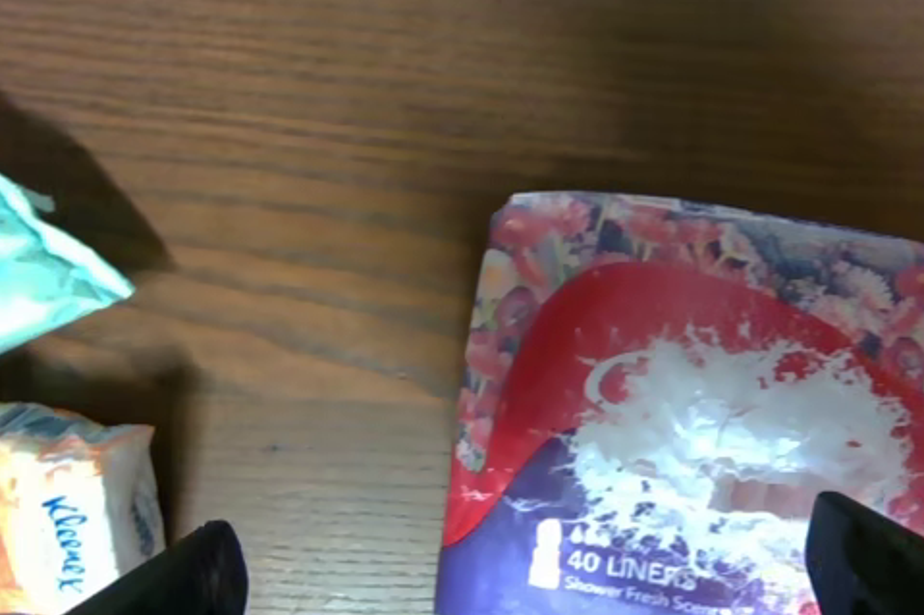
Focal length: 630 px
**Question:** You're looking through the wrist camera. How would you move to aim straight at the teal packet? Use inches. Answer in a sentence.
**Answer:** Pointing the fingers straight at the teal packet calls for a shift of 5.5 inches to the left and 0.6 inches up.

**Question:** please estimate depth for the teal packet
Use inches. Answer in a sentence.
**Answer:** The camera depth at the teal packet is 6.7 inches.

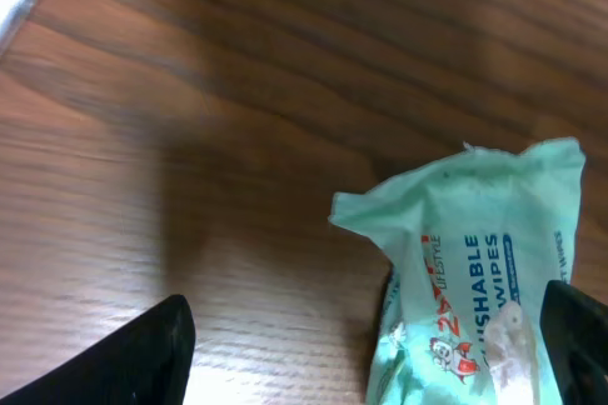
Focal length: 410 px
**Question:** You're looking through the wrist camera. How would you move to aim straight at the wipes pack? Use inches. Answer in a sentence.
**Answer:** Pointing the fingers straight at the wipes pack calls for a shift of 1.3 inches to the right and 0.4 inches up.

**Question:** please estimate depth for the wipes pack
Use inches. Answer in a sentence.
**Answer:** The camera depth at the wipes pack is 4.7 inches.

